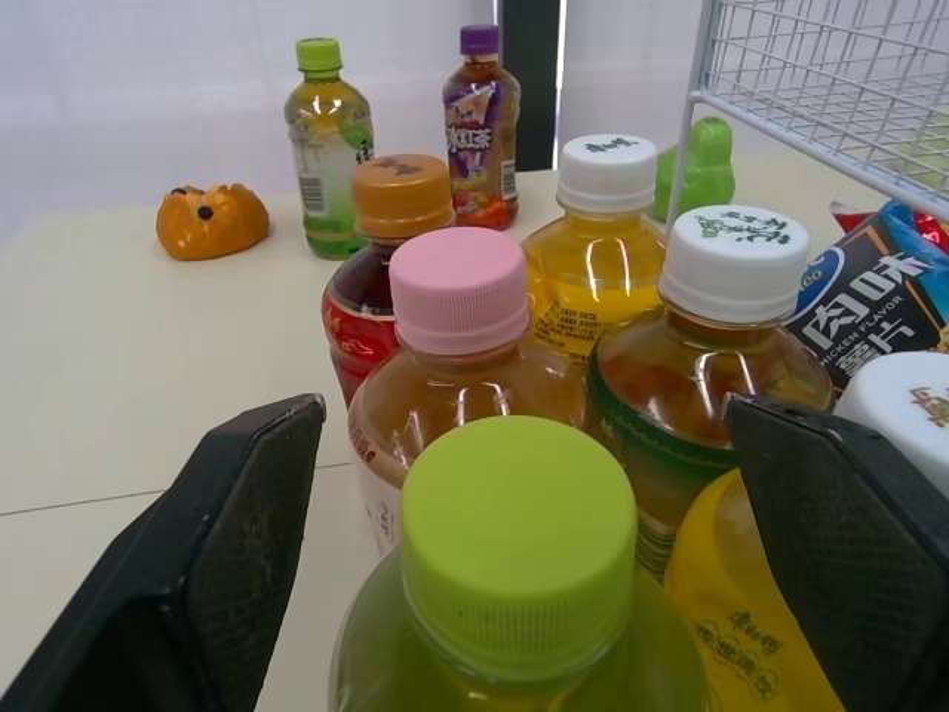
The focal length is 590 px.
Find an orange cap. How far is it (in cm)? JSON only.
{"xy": [401, 192], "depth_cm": 16.7}
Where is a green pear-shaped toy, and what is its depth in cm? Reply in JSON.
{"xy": [709, 177], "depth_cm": 47.8}
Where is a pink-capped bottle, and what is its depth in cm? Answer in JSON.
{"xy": [469, 362], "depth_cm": 13.2}
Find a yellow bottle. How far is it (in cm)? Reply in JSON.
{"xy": [595, 260], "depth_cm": 18.7}
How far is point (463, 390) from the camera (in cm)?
13.7
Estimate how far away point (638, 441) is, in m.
0.15
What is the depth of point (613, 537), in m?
0.07
